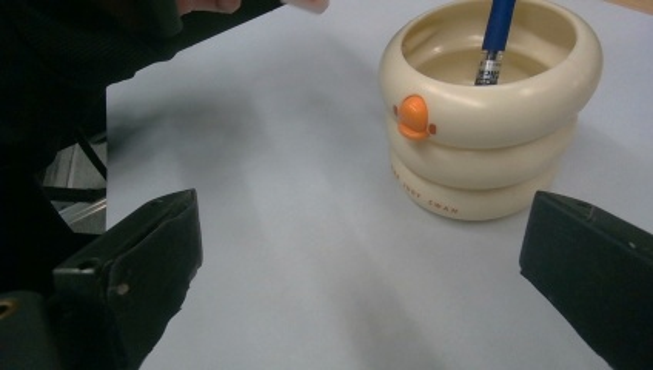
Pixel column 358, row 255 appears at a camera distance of 9 inches.
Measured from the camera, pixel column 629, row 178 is 8 inches away.
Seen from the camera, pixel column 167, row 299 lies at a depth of 3 inches.
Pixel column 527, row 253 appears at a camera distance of 3 inches.
